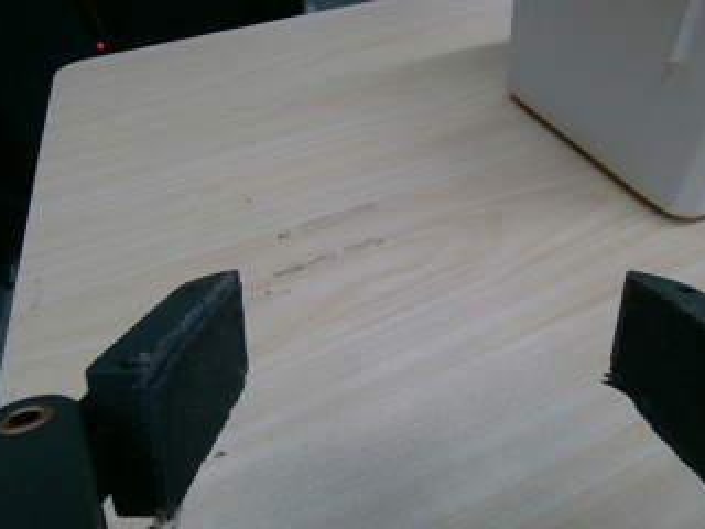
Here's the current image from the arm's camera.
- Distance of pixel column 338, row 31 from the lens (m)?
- I'd say 0.423 m.
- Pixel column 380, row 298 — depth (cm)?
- Estimated at 20.6 cm.
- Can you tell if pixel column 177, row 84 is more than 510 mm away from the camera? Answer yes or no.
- No.
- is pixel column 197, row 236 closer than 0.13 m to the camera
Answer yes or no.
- No.
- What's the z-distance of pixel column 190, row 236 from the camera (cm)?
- Approximately 24.8 cm.
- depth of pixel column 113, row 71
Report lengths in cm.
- It's roughly 41.1 cm from the lens.
